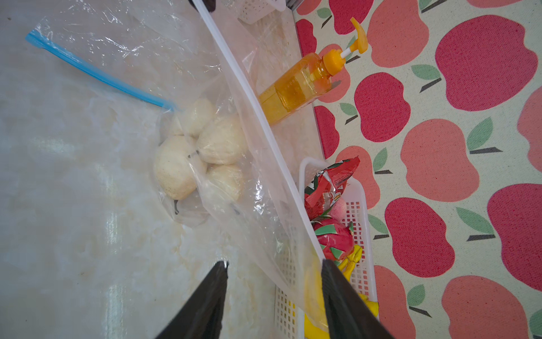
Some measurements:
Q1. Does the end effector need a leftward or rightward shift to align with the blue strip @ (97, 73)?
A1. left

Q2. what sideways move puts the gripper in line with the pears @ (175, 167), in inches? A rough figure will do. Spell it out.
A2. five inches left

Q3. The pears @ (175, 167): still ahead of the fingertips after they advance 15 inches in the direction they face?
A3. nope

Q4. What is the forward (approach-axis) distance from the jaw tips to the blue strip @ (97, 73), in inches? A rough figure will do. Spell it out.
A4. nine inches

